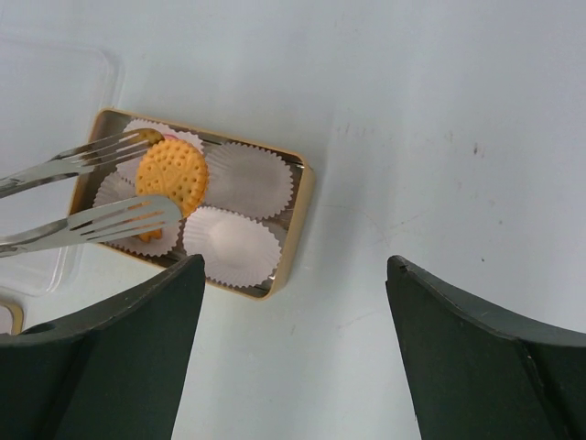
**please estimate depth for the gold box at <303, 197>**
Roughly 28.9 cm

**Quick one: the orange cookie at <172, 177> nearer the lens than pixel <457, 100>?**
Yes

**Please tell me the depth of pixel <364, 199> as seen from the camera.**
Roughly 30.4 cm

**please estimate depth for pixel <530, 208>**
Roughly 27.8 cm

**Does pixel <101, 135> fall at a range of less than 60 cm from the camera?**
Yes

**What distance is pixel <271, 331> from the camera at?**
Roughly 31.3 cm

